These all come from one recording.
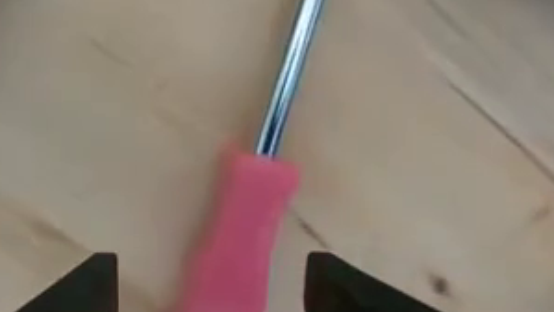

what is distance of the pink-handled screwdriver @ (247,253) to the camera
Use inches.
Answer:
Approximately 5.7 inches
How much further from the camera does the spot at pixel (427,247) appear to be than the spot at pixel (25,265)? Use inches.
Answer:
Approximately 1.1 inches
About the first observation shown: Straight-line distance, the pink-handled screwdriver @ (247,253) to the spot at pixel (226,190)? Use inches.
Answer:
Approximately 0.6 inches
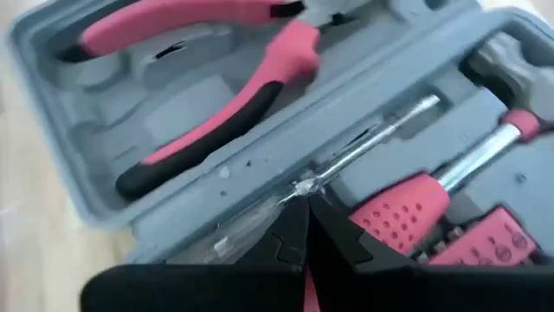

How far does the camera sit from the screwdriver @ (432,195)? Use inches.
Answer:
Approximately 4.2 inches
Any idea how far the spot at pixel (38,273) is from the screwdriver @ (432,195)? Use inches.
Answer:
Approximately 6.7 inches
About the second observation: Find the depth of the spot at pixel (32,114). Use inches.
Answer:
Approximately 5.8 inches
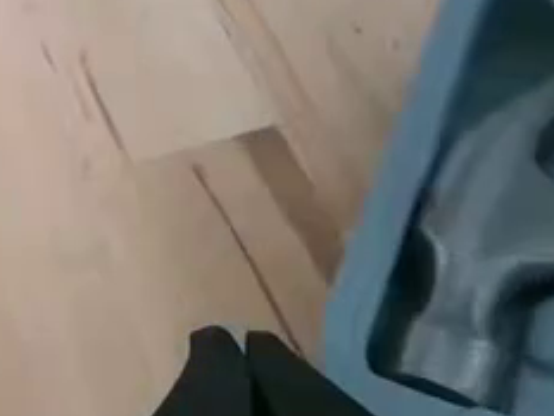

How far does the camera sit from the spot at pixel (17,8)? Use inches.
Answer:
Approximately 7.5 inches
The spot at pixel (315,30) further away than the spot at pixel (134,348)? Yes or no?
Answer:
Yes
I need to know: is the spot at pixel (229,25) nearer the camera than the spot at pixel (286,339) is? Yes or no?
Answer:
No
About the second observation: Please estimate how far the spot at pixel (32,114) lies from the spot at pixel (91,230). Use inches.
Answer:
Approximately 2.9 inches
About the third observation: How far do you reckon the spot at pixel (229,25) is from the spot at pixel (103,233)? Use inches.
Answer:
Approximately 2.6 inches
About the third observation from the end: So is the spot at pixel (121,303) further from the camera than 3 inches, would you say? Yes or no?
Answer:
Yes
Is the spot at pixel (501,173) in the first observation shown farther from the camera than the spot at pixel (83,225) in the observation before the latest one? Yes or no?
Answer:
Yes
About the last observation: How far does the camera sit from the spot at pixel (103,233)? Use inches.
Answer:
Approximately 6.0 inches
